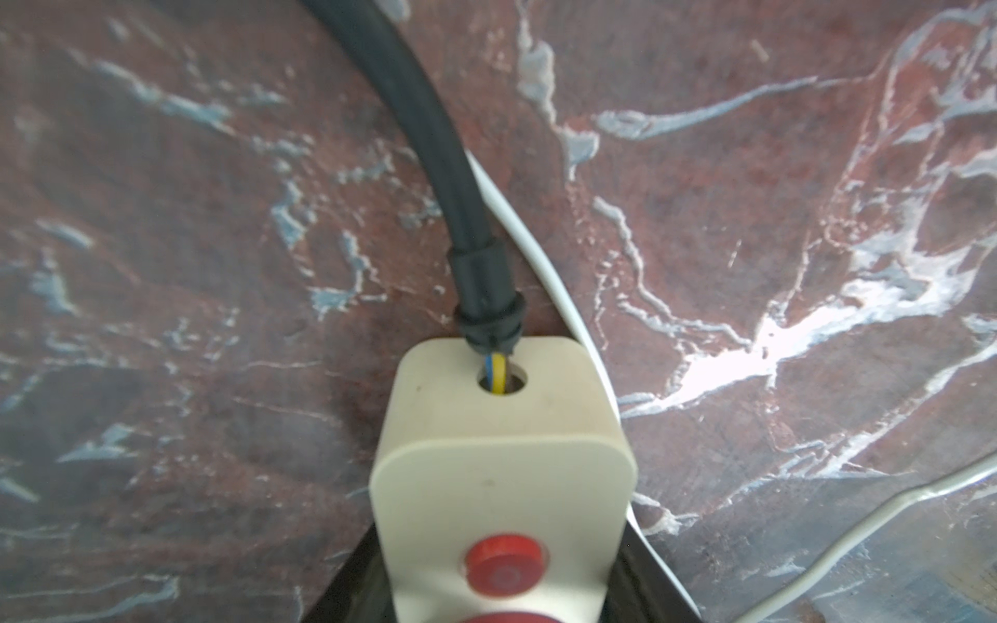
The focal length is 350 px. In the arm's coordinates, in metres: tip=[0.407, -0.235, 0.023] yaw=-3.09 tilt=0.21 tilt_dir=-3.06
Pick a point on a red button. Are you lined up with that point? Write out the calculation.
Red button: pixel (503, 563)
Where the gripper would land: (497, 507)
Gap right in the picture: about -0.004 m
Gap up in the picture: about 0.018 m (as if seen from straight overhead; perspective puts the point's pixel below the landing spot)
Picture right, in the arm's axes = (cos(yaw), sin(yaw)) = (cos(-3.09), sin(-3.09)) = (-0.999, -0.052)
Picture up, in the arm's axes = (-sin(yaw), cos(yaw)) = (0.052, -0.999)
Move = gap right * picture right + gap up * picture up = -0.004 * (-0.999, -0.052) + 0.018 * (0.052, -0.999) = (0.005, -0.018) m
New position = tip + move = (0.407, -0.235) + (0.005, -0.018) = (0.412, -0.253) m
Distance to move = sqrt(0.005^2 + (-0.018)^2) = 0.019 m
Lined up (within 0.02 m)? 0.019 < 0.02, so yes
